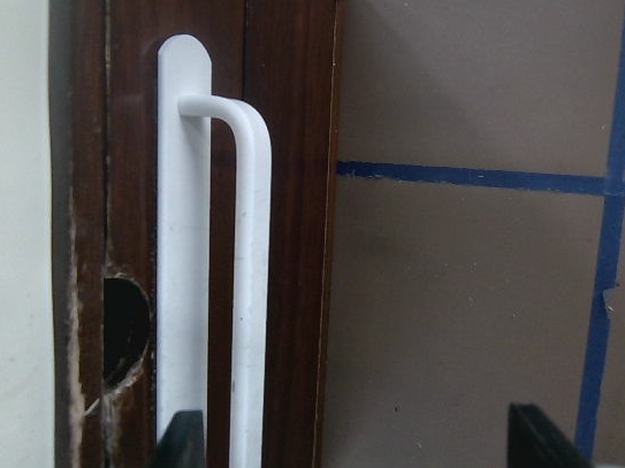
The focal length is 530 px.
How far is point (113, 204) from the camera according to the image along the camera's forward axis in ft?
0.55

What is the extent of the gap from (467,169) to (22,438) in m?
0.25

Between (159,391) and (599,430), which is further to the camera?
(599,430)

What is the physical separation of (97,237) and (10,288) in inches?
1.08

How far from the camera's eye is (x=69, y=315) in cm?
15.9

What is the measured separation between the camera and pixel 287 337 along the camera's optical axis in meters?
0.30

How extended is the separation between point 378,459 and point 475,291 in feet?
0.43

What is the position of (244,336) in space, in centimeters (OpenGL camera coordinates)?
(-2.4, -3.6, -18.7)

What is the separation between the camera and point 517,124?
0.30 m

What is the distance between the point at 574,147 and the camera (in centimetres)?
28.7

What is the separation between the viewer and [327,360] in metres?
0.36

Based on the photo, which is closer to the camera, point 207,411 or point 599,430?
point 207,411

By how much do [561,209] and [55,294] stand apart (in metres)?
0.25

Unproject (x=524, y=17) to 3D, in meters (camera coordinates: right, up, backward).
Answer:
(0.116, 0.118, -0.290)

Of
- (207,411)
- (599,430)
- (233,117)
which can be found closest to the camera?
(233,117)

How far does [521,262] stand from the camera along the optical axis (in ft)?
1.00

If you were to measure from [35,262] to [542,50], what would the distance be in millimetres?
267

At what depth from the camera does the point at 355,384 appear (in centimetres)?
35.5

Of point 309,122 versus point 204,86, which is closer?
point 204,86

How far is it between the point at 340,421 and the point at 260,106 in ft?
0.73

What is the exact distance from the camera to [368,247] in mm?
341

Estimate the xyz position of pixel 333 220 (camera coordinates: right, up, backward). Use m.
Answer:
(0.013, 0.009, -0.345)

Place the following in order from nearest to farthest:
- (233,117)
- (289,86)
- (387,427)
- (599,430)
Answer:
(233,117)
(289,86)
(599,430)
(387,427)
